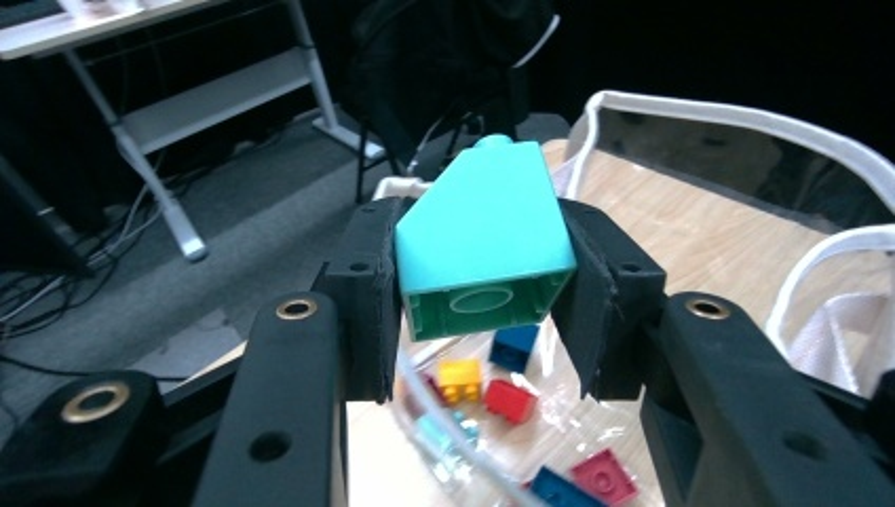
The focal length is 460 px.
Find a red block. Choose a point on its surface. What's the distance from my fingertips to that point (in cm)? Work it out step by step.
Where the fingertips would meet: pixel (467, 233), depth ≈ 10.8 cm
Red block: pixel (511, 402), depth ≈ 32.6 cm
Forward = object depth − fingertip depth = 32.6 − 10.8 = 21.8 cm
Right of the fingertips ≈ 4.1 cm
Down from the fingertips ≈ 11.1 cm
Distance = √(forward² + right² + down²) = √(21.8² + 4.1² + 11.1²) = 24.8 cm
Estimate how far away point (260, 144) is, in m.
2.114
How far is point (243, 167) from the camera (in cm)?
197.5
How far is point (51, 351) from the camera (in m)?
1.342
